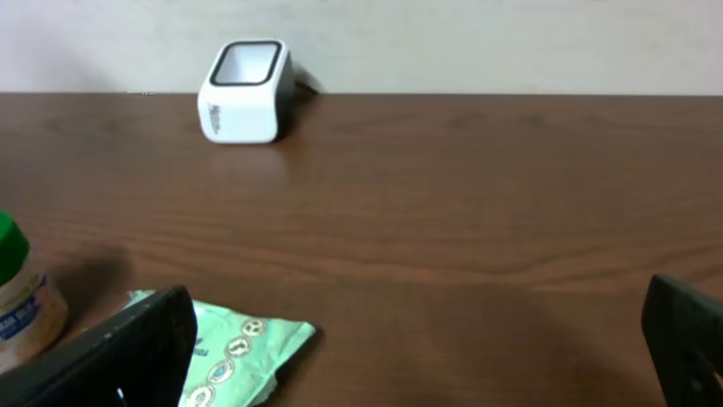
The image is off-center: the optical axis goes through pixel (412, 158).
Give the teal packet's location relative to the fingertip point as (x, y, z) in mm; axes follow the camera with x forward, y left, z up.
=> (157, 94, -71)
